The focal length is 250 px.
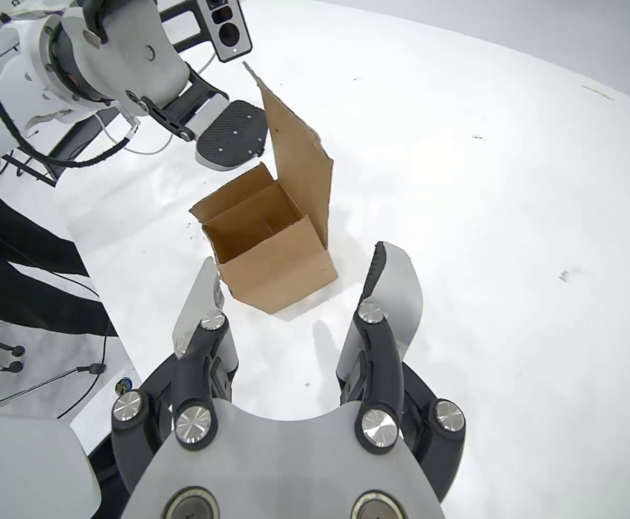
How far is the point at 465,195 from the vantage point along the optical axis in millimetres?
254

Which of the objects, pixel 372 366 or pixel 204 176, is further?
pixel 204 176

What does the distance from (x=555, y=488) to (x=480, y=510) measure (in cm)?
5.6

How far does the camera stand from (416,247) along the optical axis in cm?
24.8

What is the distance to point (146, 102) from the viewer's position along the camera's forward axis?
15.5 cm

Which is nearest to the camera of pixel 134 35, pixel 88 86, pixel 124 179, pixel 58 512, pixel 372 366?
pixel 372 366

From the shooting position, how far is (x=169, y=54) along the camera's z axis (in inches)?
6.11

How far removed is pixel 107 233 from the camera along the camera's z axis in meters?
0.36

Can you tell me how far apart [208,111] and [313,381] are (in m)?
0.23

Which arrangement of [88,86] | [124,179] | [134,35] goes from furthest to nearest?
[124,179] > [88,86] > [134,35]

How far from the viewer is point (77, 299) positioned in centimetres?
75.5

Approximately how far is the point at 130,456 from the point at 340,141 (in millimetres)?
326

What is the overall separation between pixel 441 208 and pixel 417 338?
0.13 meters

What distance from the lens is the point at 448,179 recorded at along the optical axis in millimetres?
263

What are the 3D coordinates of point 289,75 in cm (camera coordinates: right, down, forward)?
(-4.0, -27.8, 37.1)

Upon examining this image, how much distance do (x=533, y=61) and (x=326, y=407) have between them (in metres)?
0.45

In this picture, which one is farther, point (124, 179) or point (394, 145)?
point (124, 179)

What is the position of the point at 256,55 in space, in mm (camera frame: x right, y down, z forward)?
(-100, -344, 407)

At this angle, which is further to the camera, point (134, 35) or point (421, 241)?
point (421, 241)

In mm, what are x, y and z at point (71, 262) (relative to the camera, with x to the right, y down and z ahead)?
(-816, 14, 775)

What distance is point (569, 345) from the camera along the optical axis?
0.20 meters

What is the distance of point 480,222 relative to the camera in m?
0.24

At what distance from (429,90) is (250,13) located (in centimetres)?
41.1
